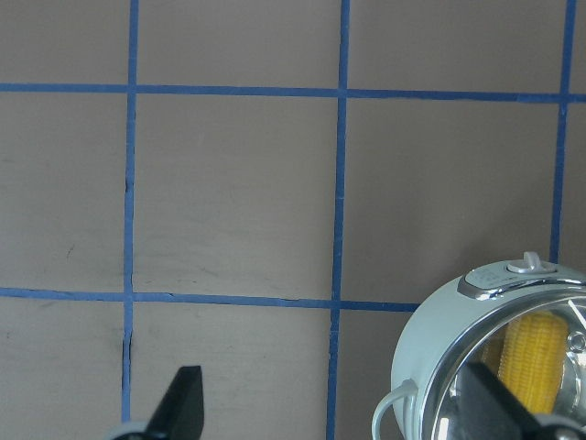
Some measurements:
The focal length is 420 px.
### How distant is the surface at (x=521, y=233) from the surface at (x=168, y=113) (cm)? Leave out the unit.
41.8

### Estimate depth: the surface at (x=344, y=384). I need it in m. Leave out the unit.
0.484

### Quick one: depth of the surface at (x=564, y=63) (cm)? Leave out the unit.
46.3

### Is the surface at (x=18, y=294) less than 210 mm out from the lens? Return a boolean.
False

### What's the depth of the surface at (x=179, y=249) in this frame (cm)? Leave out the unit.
48.7

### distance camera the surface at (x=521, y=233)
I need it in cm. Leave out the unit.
47.1

